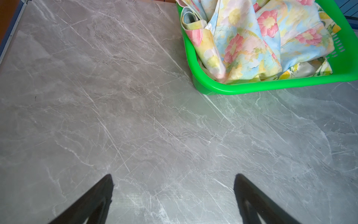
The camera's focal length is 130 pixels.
Test item: indicate whether the floral skirt at (247, 48) is located left or right of the gripper.
Answer:
right
Are my finger tips less than 90 mm off from the basket at (252, 88)? (Y/N)
Answer:
N
Where does the lemon skirt at (310, 70) sit relative to the end effector, in its frame, along all three axes? No need to be exact.
Answer:
right: 277 mm; up: 41 mm; forward: 194 mm
how far do I still have to push forward to be even with the floral skirt at (247, 48)
No need to be exact.
Answer:
about 172 mm
How far vertically does the floral skirt at (247, 48) sit from the gripper's forward line, in the gripper's own frame? No need to be exact.
Answer:
up: 80 mm
